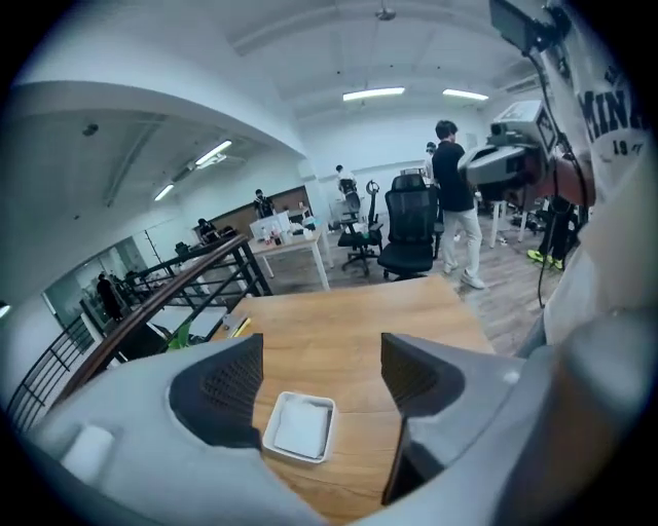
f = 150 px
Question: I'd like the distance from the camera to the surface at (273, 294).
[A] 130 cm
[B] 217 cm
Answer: [B] 217 cm

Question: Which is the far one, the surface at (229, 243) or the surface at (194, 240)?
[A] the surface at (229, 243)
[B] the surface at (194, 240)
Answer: [B] the surface at (194, 240)

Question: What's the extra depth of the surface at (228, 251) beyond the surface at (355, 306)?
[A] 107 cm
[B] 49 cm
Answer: [B] 49 cm

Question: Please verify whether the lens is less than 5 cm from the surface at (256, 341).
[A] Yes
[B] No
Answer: [B] No

